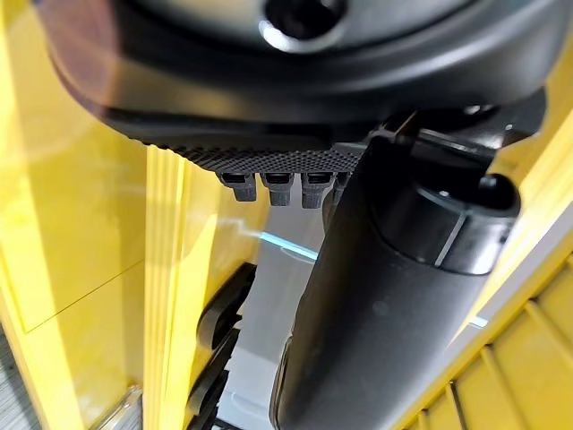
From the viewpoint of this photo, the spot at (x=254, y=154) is 7.8 centimeters away.
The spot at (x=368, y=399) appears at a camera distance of 7.4 centimeters.
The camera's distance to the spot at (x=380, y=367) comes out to 6.6 centimeters.
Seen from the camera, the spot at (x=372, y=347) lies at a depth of 6.4 centimeters.
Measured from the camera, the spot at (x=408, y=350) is 6.2 centimeters away.
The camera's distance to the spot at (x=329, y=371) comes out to 7.4 centimeters.
